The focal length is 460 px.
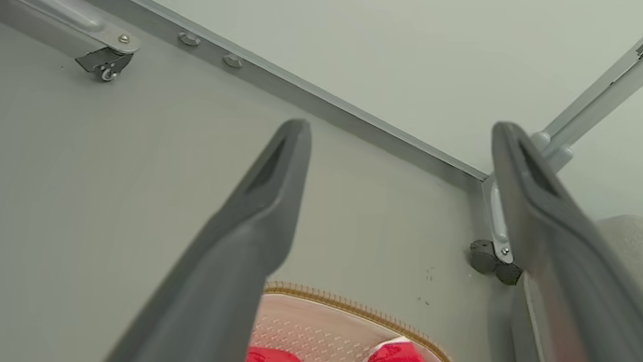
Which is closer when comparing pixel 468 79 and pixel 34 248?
pixel 34 248

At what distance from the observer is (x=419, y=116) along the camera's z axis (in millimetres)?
863

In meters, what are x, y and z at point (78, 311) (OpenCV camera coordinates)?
(-0.256, 0.136, 0.546)

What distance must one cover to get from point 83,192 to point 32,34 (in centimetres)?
28.7

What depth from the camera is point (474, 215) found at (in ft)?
3.192

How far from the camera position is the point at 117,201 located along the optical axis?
63.5cm

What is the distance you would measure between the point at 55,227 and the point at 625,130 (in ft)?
3.086

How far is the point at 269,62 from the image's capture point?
82.3cm

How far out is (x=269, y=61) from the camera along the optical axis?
82.3 centimetres

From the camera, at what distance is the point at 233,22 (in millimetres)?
777

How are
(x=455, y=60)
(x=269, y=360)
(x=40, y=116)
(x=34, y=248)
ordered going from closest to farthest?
(x=269, y=360) < (x=34, y=248) < (x=40, y=116) < (x=455, y=60)

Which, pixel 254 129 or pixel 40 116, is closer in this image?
pixel 40 116

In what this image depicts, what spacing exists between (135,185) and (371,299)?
374mm

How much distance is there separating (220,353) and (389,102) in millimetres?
811

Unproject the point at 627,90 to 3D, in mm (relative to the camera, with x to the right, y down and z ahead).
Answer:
(562, -160, 757)

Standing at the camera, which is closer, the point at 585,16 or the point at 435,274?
the point at 585,16

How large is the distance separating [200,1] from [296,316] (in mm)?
531

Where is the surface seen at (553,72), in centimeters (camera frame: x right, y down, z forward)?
(41.5, -19.1, 75.7)

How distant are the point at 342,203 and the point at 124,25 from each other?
497 millimetres

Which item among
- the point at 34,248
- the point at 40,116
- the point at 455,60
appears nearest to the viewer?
the point at 34,248

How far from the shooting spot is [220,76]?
0.863m

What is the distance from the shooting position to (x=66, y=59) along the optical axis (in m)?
0.725

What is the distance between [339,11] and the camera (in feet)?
2.408
